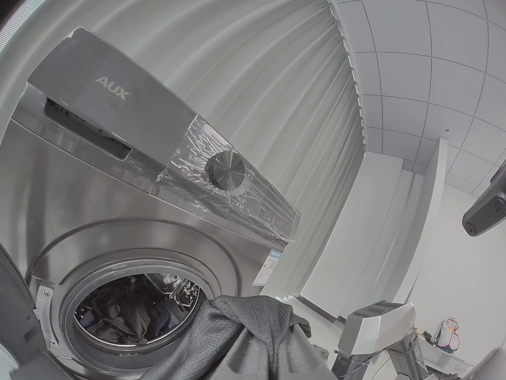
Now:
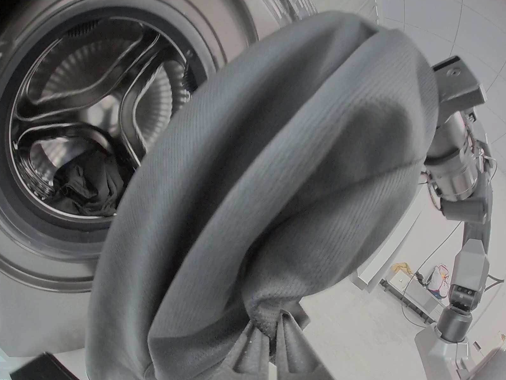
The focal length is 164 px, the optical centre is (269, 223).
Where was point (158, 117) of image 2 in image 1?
hidden
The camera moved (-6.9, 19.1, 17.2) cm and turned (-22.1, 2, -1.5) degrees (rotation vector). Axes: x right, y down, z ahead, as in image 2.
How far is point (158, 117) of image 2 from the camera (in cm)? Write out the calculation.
In image 1: hidden, so can't triangulate
Depth by eye ≈ 35.1 cm
